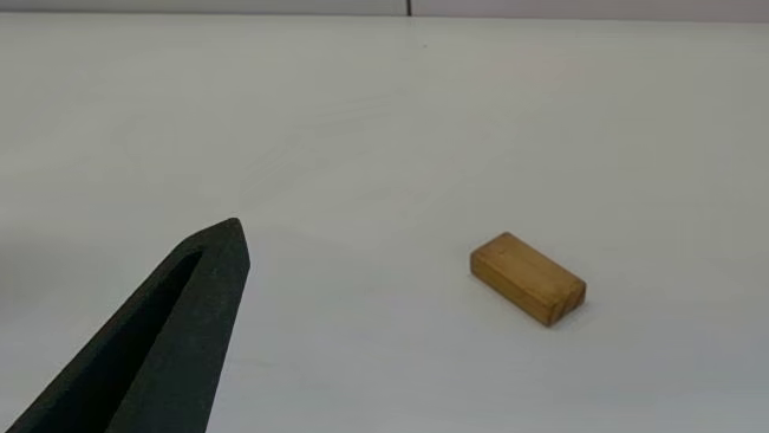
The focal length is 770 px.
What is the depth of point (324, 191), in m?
0.485
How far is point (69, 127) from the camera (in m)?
0.539
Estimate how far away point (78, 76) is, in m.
0.595
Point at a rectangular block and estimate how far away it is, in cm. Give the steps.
Location: (527, 280)
Opposite edges: (479, 247), (573, 310)
Span in pixels = sqrt((573 - 479)^2 + (310 - 247)^2) = 113 px
Real span ≈ 6.0 cm
Depth = focal length * real span / span in pixels = 770 * 6.0 / 113 = 40.9 cm
